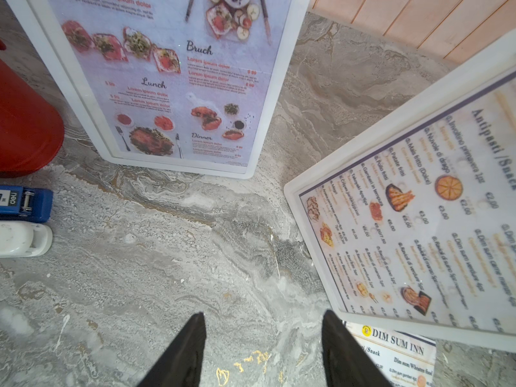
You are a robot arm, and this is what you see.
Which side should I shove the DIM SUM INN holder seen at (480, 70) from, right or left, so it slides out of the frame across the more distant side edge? Right
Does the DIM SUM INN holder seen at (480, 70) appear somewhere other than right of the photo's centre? No
